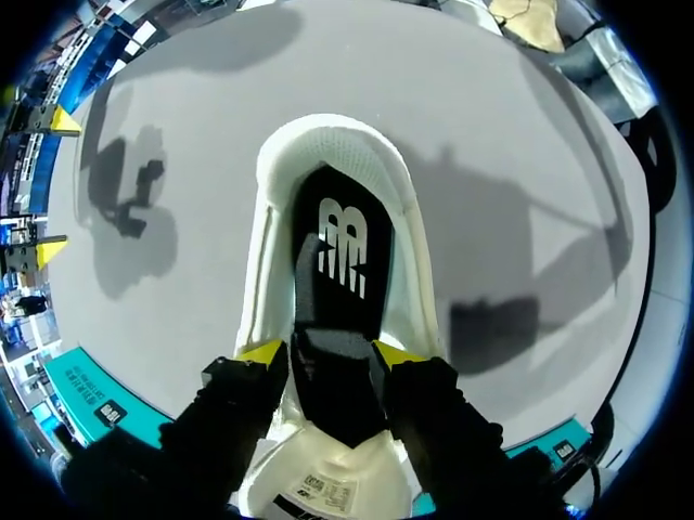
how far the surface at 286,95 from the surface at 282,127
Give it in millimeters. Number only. 36
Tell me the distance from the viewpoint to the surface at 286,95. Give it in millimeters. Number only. 164
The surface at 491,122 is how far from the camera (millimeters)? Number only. 155
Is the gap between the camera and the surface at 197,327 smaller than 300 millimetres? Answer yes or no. yes
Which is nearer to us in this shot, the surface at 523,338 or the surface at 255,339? surface at 255,339
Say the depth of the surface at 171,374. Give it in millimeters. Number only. 205
